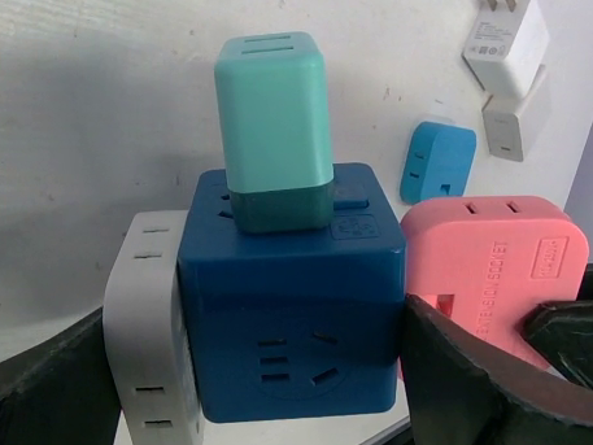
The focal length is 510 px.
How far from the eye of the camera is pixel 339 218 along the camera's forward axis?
13.5 centimetres

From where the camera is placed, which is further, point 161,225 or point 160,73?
point 160,73

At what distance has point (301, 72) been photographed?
111 mm

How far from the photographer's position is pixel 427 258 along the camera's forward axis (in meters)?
0.15

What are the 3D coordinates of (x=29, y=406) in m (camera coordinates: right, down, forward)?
(-0.045, 0.031, 0.085)

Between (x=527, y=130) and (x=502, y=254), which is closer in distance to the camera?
(x=502, y=254)

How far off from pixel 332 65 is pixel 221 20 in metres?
0.07

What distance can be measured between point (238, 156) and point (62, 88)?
81 millimetres

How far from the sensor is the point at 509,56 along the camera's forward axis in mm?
323

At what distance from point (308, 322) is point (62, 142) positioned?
104 millimetres

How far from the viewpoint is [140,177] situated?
7.59 inches

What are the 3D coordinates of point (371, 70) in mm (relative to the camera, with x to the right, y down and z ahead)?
(41, -83, 275)

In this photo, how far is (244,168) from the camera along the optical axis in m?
0.12

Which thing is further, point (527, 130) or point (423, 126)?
point (527, 130)

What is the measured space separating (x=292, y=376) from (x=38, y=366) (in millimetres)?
67

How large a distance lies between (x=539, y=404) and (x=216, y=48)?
0.565 feet

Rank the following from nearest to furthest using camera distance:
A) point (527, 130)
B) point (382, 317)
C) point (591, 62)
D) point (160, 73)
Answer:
point (382, 317)
point (160, 73)
point (527, 130)
point (591, 62)

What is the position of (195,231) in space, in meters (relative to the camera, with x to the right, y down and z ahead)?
(-0.026, 0.002, 0.131)

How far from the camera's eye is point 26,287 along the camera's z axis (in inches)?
6.84

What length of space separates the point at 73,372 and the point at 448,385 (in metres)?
0.07

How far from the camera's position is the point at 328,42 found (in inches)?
9.63

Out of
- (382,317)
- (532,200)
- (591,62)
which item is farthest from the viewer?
(591,62)

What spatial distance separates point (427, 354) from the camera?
0.374 ft
